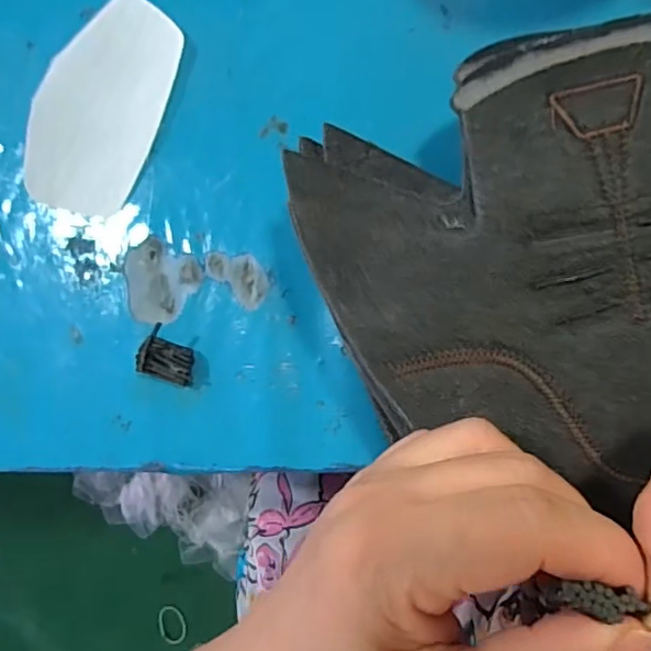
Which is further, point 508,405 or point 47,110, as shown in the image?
point 47,110

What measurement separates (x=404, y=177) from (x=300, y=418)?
4.25 inches

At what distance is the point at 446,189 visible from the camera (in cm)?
22.0

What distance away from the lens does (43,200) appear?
28.8 centimetres

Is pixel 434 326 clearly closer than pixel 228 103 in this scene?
Yes

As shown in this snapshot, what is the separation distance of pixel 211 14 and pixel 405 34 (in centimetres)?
8.3

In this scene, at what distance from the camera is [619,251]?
8.06 inches

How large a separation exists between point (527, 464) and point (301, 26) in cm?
21.1

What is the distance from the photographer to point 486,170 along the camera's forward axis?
0.211m

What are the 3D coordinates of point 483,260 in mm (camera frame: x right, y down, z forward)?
(53, -20, 210)

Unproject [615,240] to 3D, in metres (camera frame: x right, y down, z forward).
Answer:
(0.094, -0.026, 0.205)

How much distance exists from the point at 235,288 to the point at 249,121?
0.071 meters

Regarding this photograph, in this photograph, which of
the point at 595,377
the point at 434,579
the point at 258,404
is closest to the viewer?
the point at 434,579

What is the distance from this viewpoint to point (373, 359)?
0.214 meters

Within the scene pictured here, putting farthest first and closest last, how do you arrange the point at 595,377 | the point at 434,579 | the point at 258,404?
1. the point at 258,404
2. the point at 595,377
3. the point at 434,579

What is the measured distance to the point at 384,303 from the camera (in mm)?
213

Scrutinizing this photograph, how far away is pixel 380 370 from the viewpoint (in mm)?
214

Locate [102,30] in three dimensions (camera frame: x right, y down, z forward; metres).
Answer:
(-0.095, -0.124, 0.288)

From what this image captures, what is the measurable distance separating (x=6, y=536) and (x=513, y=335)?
123.0cm

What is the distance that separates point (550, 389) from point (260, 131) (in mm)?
164

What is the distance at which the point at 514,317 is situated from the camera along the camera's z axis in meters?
0.208

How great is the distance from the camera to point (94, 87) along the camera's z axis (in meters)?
0.287
